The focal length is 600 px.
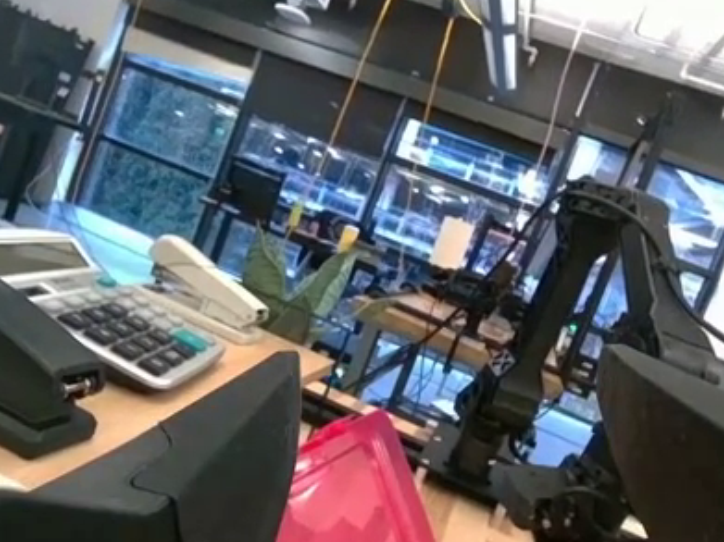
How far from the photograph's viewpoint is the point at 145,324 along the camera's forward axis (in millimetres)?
396

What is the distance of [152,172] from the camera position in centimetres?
404.4

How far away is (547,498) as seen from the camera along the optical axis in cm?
48.5

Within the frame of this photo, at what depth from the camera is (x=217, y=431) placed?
0.073m

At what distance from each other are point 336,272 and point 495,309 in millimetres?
1750

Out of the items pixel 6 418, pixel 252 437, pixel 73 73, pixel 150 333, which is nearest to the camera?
pixel 252 437

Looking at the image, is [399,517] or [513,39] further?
[513,39]

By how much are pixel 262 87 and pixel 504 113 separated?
5.326 ft

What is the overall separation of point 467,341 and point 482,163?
219.5 centimetres

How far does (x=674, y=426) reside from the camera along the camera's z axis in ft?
0.261

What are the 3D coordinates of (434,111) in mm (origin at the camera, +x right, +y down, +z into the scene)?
(484, -1060, 3970)

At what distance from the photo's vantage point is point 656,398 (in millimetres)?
84

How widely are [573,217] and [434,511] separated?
364mm

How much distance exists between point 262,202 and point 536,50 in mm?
2090

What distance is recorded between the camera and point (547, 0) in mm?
3821

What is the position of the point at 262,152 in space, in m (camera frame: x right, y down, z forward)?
(-0.656, -0.784, 4.007)

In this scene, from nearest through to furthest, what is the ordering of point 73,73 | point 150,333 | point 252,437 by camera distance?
point 252,437, point 150,333, point 73,73

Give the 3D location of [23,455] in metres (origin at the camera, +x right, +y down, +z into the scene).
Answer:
(-0.135, 0.074, 0.246)

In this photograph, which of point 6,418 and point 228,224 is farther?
point 228,224

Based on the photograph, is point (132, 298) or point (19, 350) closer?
point (19, 350)

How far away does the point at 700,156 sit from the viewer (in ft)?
12.858

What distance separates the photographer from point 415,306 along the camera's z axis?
200.1cm

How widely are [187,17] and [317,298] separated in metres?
4.001
